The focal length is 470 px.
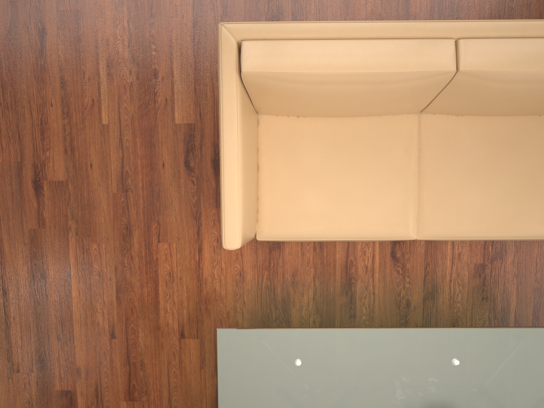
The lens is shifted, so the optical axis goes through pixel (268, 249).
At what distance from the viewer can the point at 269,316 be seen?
2.68 metres

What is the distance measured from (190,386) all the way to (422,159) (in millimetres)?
1777

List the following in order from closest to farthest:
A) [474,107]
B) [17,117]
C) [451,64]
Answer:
[451,64], [474,107], [17,117]

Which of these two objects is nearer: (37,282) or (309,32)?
(309,32)

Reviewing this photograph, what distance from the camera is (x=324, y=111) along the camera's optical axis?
6.70ft

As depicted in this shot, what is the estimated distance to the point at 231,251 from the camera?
2.64 m

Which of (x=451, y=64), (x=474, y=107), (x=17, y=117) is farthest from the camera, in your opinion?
(x=17, y=117)

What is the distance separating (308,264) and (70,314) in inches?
54.8

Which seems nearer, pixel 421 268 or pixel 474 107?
pixel 474 107

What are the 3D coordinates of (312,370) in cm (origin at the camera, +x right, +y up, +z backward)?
(20, -55, -214)

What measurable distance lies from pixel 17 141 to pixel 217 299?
141 cm

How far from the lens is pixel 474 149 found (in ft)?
7.11

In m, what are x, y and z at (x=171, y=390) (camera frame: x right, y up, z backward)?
(-0.57, -0.82, -2.74)

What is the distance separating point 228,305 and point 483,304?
145 centimetres

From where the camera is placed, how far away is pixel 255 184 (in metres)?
2.12

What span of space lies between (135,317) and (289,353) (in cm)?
103

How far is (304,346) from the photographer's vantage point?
213 cm

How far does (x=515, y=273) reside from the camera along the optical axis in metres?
2.65

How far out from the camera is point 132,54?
2.53 m

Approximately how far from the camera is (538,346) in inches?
83.4

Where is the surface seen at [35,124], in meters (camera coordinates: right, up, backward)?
(-1.28, 0.69, -2.57)

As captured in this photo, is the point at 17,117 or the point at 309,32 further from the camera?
the point at 17,117

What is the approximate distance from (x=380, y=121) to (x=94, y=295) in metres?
1.80
